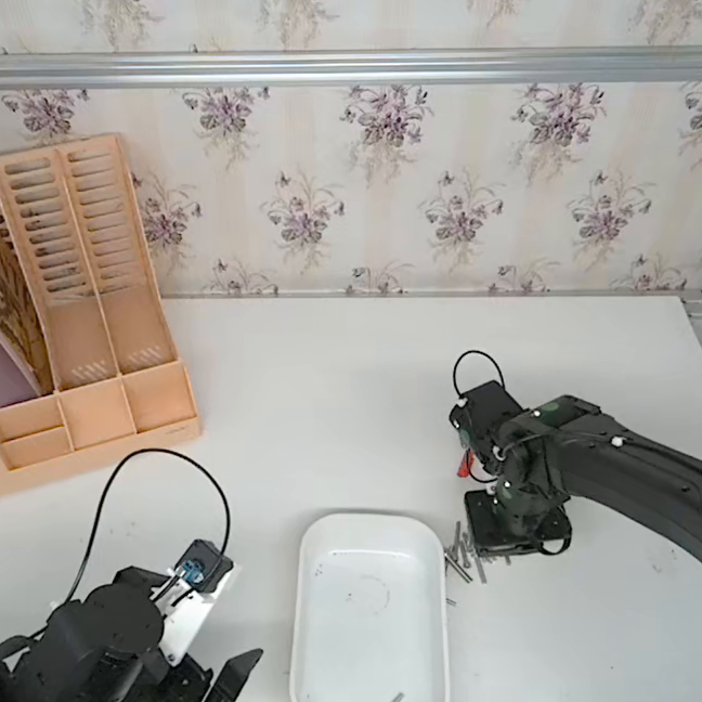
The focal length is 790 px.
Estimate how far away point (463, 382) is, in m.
0.799
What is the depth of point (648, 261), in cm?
124.3
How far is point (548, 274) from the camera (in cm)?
125.3
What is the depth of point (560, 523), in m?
0.830
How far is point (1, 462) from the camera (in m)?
0.961
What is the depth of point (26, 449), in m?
0.983
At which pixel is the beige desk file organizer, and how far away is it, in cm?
(56, 239), 112.0 cm
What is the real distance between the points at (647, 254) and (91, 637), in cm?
104.8
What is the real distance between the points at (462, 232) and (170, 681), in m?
0.812
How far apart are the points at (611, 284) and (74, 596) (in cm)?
102.6
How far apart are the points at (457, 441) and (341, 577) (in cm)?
25.4
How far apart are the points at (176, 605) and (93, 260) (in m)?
0.700
